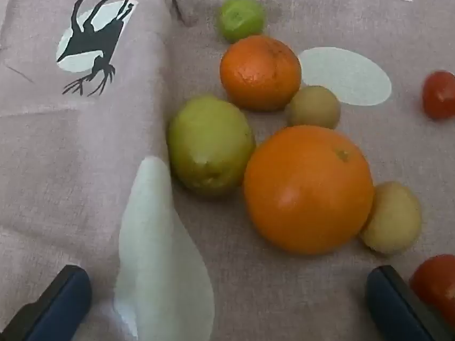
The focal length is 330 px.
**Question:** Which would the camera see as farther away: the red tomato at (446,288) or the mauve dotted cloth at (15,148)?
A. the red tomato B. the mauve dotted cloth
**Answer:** B

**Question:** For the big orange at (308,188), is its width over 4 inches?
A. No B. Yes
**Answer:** A

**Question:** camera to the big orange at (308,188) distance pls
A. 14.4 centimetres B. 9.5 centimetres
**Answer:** B

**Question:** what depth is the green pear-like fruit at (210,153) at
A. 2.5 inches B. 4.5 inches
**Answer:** B

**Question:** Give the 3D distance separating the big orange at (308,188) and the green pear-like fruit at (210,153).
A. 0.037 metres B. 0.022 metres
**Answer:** A

